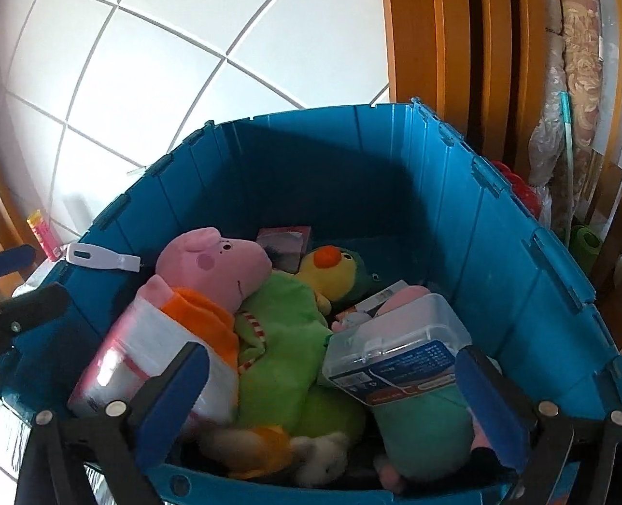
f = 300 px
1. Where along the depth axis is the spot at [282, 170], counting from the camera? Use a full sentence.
The z-distance from the camera to the spot at [282, 170] is 577 mm.
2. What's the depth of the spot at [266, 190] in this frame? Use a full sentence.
From the lens, the spot at [266, 190] is about 606 mm away.
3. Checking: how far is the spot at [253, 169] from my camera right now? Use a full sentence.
The distance between the lens and the spot at [253, 169] is 582 mm.
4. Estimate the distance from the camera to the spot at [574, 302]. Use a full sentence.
Measured from the camera, the spot at [574, 302] is 108 mm away.
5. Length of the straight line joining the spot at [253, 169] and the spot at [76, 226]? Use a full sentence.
From the spot at [253, 169] to the spot at [76, 226] it is 886 mm.
